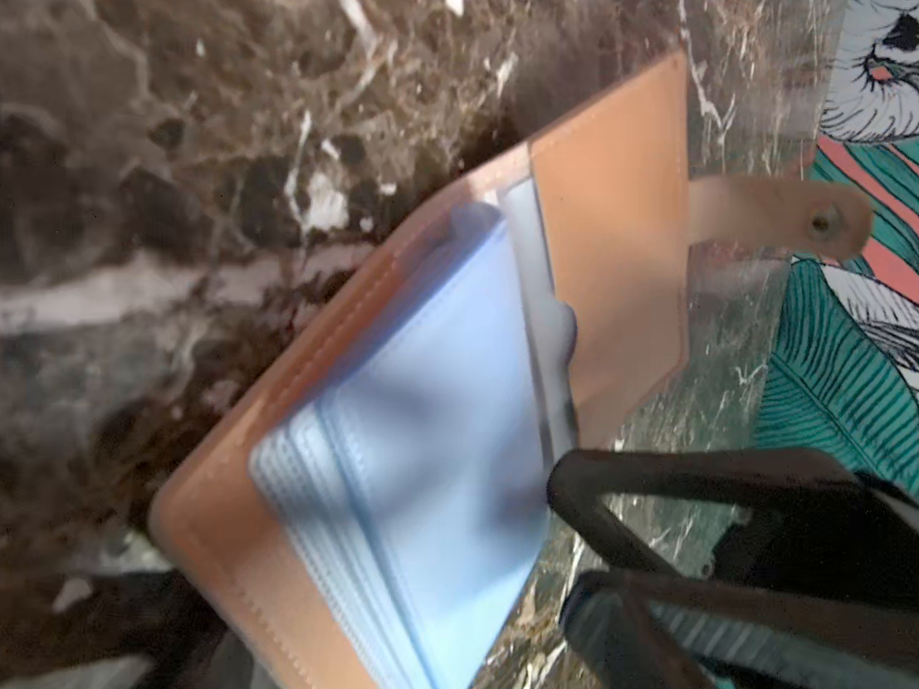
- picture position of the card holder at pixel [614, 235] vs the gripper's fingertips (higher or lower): higher
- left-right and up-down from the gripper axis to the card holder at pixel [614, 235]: right: 5.6 centimetres, up: 3.3 centimetres
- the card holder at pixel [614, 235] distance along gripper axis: 8.7 centimetres
